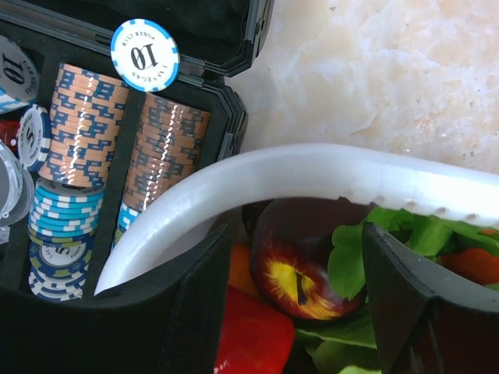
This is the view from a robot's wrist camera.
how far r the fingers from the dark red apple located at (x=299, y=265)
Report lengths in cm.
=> approx. 2.2 cm
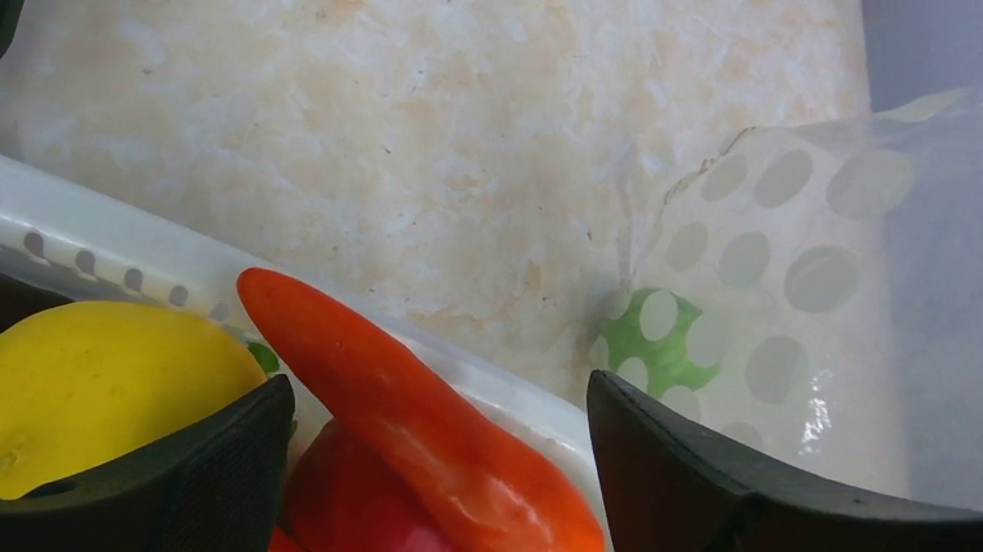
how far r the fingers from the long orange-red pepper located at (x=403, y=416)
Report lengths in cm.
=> approx. 1.5 cm
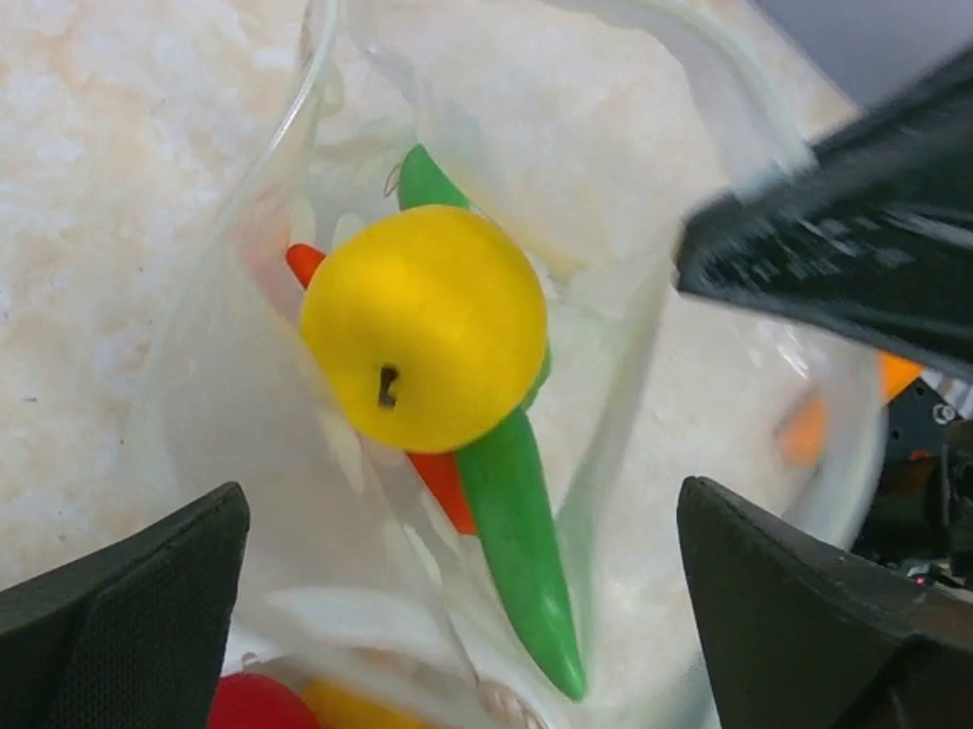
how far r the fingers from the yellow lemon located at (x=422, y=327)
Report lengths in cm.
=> approx. 6.6 cm
